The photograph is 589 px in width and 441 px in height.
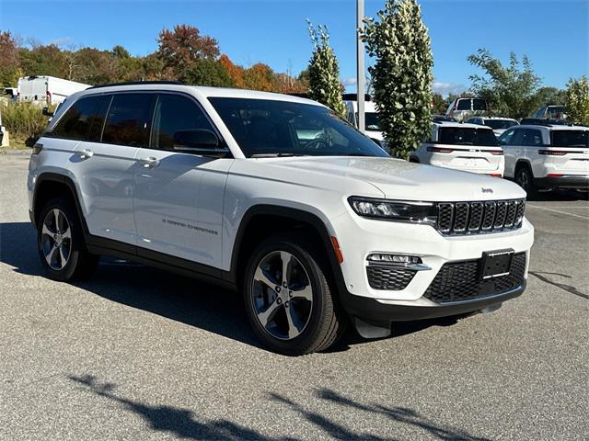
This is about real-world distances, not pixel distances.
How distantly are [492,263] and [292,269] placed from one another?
132 centimetres

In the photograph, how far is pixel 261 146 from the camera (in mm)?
4996

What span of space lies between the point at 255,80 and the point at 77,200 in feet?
199

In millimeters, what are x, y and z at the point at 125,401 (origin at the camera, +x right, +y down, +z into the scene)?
(-940, 1012, 3695)

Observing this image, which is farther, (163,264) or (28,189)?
(28,189)

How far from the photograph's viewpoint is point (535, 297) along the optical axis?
20.5ft

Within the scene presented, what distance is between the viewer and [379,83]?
11.5m

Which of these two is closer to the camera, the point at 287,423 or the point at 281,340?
the point at 287,423

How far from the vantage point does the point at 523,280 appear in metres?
4.77

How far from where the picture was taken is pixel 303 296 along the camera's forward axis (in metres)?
4.37

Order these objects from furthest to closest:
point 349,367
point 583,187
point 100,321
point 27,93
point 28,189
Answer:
point 27,93
point 583,187
point 28,189
point 100,321
point 349,367

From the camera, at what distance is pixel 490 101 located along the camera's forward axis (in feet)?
103

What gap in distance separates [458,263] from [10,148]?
2396 centimetres

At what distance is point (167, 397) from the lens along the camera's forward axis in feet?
12.4

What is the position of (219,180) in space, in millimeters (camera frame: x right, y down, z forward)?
(-543, -290, 4805)

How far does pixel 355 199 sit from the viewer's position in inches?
160

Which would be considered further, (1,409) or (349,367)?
(349,367)

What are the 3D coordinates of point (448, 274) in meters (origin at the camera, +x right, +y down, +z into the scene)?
(0.96, 0.34, 4.15)

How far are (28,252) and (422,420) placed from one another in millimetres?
5761

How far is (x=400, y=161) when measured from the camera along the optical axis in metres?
5.53

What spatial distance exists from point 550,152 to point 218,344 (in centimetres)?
1167

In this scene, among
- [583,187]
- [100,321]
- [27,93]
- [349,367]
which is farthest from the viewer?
[27,93]

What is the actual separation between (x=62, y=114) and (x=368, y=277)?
13.5 ft
